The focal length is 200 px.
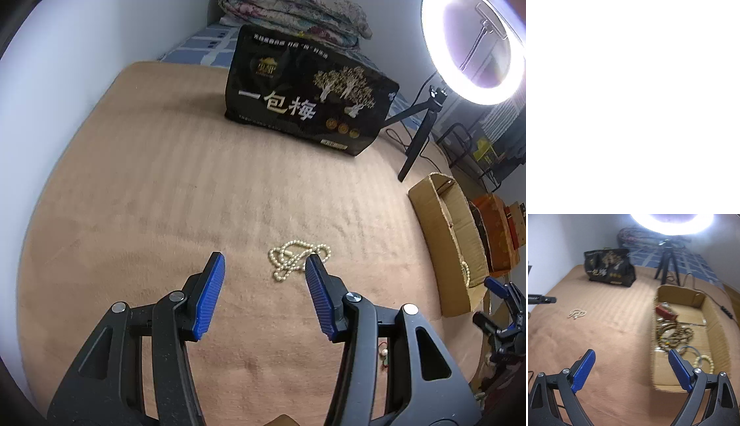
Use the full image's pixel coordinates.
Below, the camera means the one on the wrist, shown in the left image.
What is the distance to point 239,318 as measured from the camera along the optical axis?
167 millimetres

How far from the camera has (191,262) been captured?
7.14 inches

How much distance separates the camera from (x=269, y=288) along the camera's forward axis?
0.617 ft

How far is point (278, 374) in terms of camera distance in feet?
0.480

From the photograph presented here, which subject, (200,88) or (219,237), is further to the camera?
(200,88)

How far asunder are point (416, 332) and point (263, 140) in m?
0.280

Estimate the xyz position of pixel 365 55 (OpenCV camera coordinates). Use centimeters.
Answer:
(76.7, -115.4, 106.6)

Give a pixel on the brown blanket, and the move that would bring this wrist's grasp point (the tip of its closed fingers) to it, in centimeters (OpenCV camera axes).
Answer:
[164, 197], offset (-10.9, -4.6, 7.4)

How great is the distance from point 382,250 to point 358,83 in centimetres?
23.3

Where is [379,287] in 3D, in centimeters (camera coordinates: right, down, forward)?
(14.7, 10.3, 21.3)

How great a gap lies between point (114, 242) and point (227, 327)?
0.467 feet

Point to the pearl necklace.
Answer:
(298, 259)

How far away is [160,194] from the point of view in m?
0.205

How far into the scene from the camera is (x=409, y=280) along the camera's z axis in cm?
22.7

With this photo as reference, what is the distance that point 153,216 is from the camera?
191 mm

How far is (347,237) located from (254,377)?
0.638 ft

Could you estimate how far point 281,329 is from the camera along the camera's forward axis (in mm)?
171

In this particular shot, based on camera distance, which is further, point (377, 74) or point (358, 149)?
point (358, 149)

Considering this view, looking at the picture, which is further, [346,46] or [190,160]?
[346,46]
